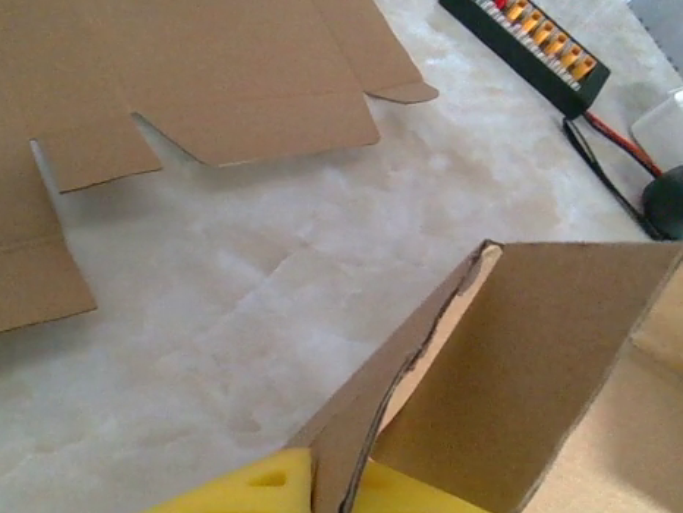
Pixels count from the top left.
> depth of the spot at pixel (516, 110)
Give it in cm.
43.6 centimetres.
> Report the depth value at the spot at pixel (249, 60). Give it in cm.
34.0 centimetres.
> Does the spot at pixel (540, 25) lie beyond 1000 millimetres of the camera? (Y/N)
N.
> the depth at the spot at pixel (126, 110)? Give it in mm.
287 millimetres.
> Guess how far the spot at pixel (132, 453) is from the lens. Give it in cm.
21.8 centimetres.
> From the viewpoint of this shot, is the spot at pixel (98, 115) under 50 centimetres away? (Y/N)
Y.
